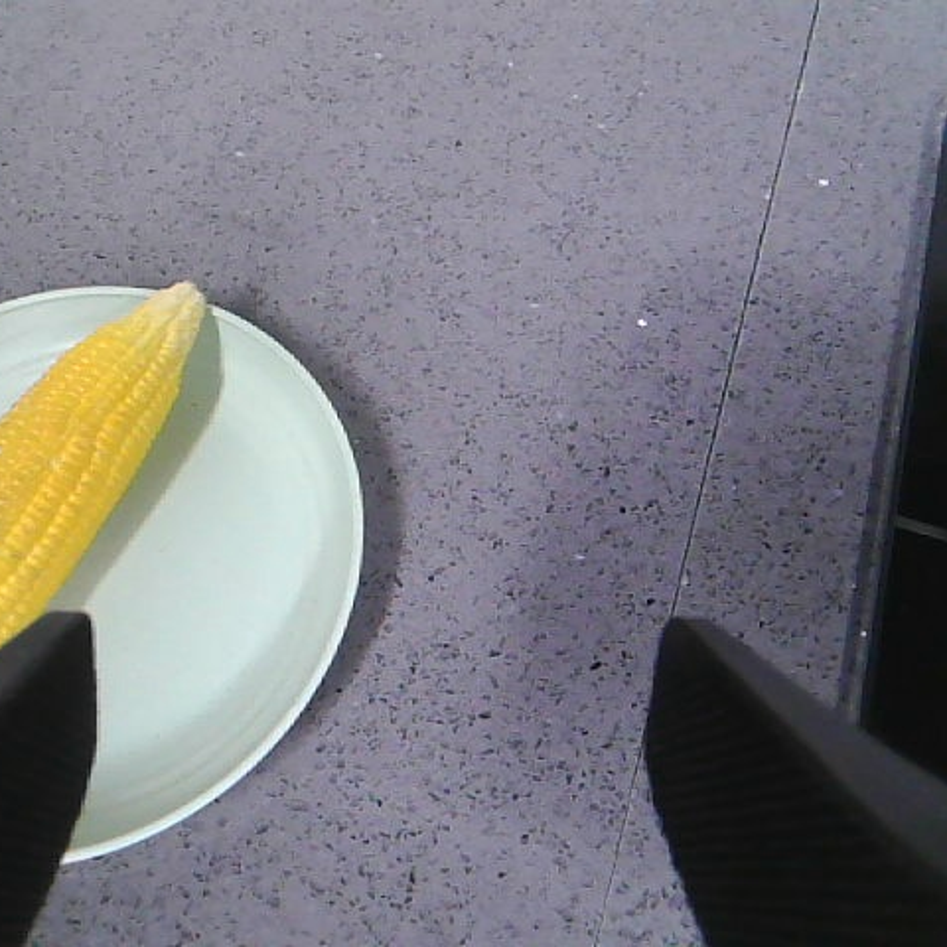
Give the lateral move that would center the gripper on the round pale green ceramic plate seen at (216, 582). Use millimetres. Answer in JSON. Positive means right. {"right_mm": -53}
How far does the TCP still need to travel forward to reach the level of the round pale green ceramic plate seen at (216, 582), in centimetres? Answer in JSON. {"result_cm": 19.0}
